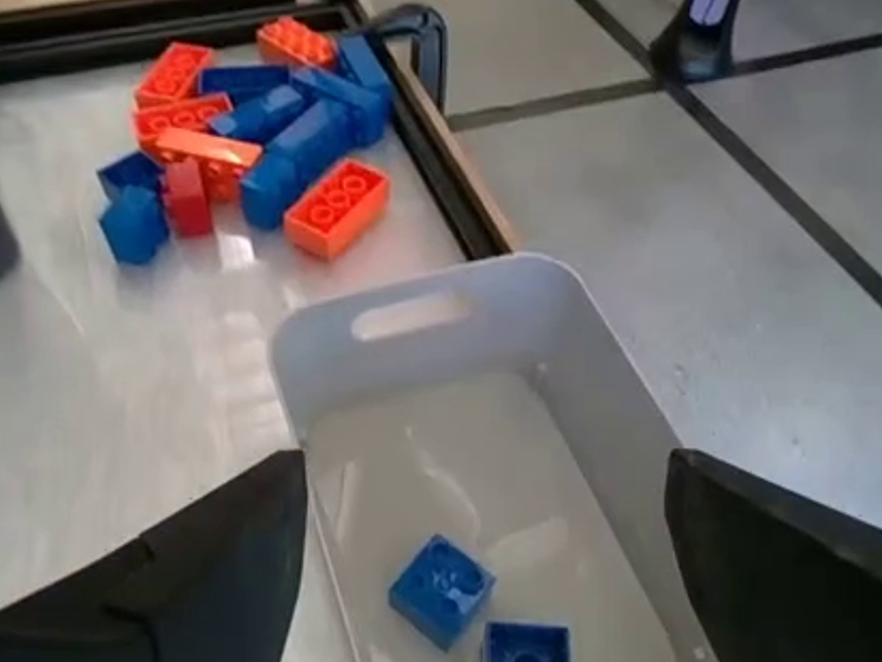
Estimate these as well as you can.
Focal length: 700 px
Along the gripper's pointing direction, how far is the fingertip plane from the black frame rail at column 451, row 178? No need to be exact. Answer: Something like 14 inches.
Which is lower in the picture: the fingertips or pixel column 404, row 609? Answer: In the picture, pixel column 404, row 609 appears lower than the fingertips.
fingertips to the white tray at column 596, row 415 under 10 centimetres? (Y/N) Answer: N
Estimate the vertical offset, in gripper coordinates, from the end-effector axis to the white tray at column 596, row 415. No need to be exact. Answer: Shift 3 inches down.
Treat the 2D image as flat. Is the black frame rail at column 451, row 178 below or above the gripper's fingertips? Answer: The black frame rail at column 451, row 178 appears above the gripper's fingertips in the 2D image.
